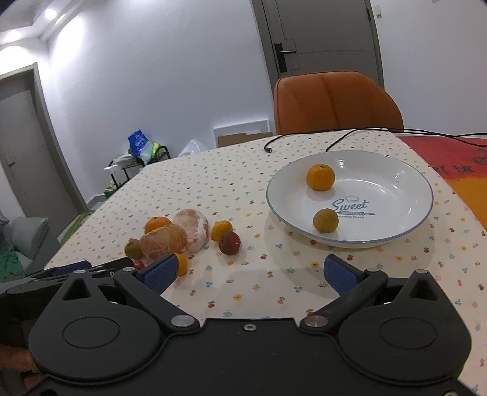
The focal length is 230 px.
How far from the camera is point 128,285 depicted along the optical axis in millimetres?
72

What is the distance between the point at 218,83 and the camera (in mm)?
1587

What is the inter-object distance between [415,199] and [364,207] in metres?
0.068

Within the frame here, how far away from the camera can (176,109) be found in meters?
1.737

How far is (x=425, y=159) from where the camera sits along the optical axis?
1.121 feet

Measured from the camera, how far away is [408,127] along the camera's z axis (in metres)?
1.165

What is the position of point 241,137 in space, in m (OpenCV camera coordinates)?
(-0.071, -0.512, 1.759)

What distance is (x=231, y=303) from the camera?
0.193 m

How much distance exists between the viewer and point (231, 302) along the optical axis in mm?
194

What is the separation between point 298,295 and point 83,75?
263.8 centimetres

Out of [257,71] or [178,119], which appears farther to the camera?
[178,119]

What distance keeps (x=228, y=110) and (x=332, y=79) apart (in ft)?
3.841

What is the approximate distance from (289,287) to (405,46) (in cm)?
150.3

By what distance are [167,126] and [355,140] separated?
5.744 feet

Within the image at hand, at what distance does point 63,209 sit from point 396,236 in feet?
10.131

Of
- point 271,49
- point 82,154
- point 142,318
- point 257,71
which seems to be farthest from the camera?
point 82,154

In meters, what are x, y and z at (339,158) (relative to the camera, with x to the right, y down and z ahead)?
(0.139, -0.066, 0.332)

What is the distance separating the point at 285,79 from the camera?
63.7 centimetres

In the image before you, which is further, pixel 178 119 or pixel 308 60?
pixel 178 119

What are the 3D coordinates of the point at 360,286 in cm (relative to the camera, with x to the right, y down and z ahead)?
(4.1, 3.2, 7.3)

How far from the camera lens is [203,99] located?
167.2 cm

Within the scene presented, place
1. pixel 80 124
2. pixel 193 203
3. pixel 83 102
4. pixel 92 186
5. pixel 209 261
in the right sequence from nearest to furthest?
pixel 209 261
pixel 193 203
pixel 83 102
pixel 80 124
pixel 92 186

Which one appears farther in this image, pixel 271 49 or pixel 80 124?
pixel 80 124
